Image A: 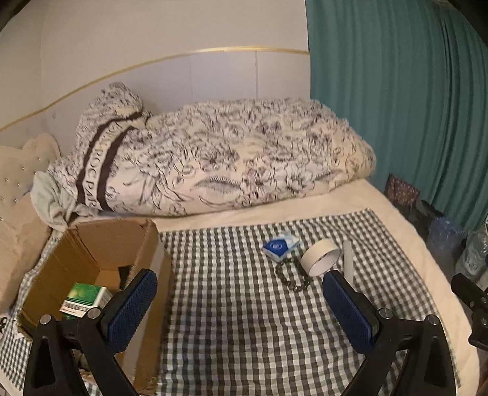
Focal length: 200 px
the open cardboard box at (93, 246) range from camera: 345 millimeters
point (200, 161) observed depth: 546 millimeters
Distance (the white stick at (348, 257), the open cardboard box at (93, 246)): 569 millimeters
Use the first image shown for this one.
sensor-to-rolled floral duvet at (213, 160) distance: 553 millimeters
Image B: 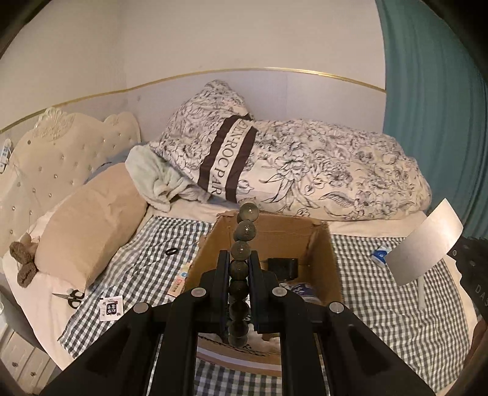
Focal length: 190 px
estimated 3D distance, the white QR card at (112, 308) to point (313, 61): 1512 millimeters
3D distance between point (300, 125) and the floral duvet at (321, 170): 299 millimeters
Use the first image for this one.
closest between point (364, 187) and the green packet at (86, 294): the green packet at (86, 294)
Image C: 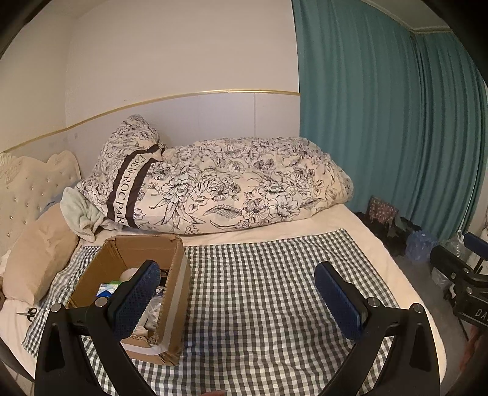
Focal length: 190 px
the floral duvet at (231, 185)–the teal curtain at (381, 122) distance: 1602 millimeters
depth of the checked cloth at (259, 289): 460 millimeters
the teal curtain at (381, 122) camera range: 1199 millimeters
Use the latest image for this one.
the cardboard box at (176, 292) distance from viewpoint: 331 millimeters
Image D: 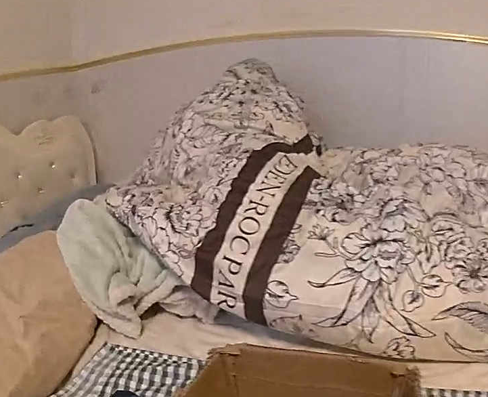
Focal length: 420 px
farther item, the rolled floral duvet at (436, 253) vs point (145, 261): point (145, 261)
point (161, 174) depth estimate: 1022 millimeters
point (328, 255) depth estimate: 625 millimeters
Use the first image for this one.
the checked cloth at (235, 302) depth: 334 millimeters
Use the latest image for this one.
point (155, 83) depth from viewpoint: 1563 millimeters
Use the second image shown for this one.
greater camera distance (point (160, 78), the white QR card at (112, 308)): point (160, 78)
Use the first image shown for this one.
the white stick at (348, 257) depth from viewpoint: 389 millimeters
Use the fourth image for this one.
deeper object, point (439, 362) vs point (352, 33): point (352, 33)
